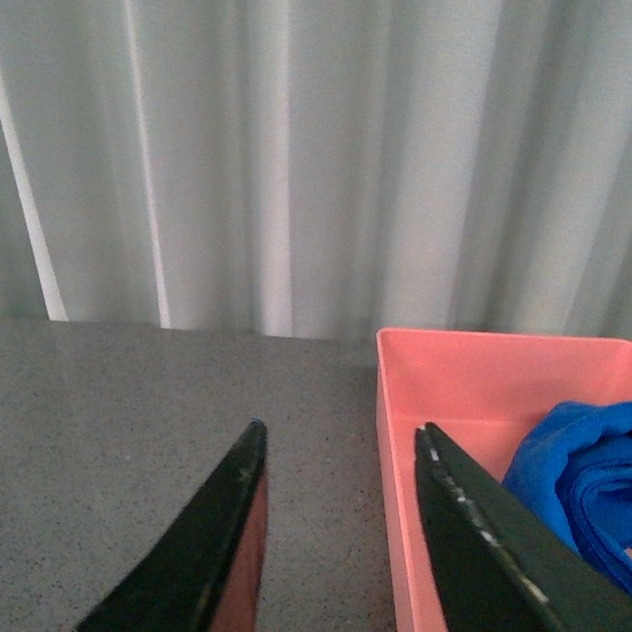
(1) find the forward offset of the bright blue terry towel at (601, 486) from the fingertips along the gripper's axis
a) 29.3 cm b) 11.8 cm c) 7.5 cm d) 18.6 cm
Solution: d)
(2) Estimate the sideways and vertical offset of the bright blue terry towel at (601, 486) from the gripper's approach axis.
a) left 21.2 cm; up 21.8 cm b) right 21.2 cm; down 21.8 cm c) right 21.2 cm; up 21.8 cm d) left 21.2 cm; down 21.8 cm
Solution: b)
